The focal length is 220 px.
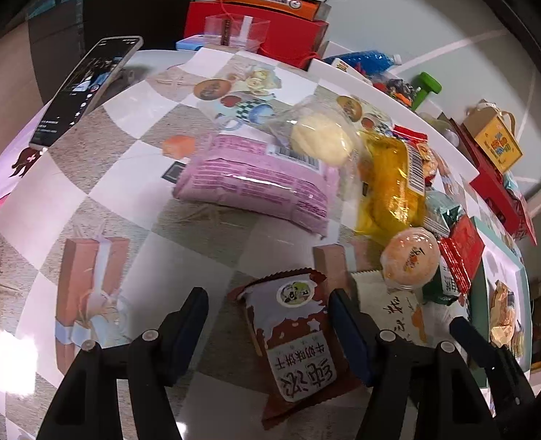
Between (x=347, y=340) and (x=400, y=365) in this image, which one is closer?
(x=400, y=365)

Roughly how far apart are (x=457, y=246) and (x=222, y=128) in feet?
0.82

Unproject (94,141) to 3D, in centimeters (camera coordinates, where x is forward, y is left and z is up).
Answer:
(13.3, 14.3, 6.8)

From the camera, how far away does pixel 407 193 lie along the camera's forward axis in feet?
0.52

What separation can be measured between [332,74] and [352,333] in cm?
37.0

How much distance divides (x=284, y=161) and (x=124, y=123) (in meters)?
0.15

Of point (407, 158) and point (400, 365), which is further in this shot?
point (407, 158)

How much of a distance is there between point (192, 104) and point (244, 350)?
0.23 m

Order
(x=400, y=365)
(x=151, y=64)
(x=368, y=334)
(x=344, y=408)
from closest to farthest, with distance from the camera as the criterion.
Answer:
(x=400, y=365), (x=368, y=334), (x=344, y=408), (x=151, y=64)

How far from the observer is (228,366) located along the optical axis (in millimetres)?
104

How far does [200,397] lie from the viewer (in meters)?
0.09

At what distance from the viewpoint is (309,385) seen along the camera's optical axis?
0.09 metres

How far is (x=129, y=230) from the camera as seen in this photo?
0.13 m

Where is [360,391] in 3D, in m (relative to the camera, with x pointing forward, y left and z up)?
(0.110, -0.063, -0.115)

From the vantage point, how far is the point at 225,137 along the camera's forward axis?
0.470ft

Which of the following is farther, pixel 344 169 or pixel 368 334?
pixel 344 169

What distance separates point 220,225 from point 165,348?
9.3 centimetres

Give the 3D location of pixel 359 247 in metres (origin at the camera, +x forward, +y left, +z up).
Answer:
(0.168, -0.071, -0.021)

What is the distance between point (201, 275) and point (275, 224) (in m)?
0.06

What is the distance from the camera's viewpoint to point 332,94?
26.1cm

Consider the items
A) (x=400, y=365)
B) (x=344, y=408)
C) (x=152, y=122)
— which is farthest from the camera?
(x=152, y=122)

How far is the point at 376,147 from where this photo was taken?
183 mm

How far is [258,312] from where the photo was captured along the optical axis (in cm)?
10.6
